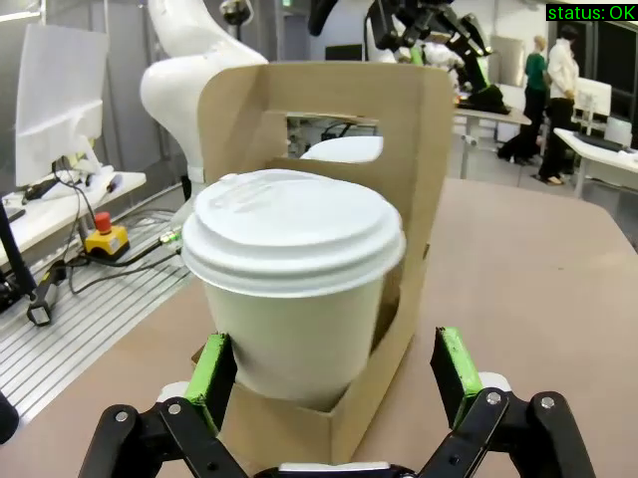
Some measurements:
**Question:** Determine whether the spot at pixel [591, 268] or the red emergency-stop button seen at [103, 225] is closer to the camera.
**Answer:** The spot at pixel [591, 268]

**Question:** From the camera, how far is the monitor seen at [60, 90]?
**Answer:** 71.7 centimetres

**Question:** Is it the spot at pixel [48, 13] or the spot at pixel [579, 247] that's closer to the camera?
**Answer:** The spot at pixel [579, 247]

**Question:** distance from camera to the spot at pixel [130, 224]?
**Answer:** 89.8 centimetres

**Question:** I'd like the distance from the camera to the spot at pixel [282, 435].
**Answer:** 16.9 centimetres

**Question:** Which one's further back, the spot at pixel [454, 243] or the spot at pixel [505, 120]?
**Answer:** The spot at pixel [505, 120]

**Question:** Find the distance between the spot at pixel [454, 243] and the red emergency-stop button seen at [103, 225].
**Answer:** 71.1 centimetres

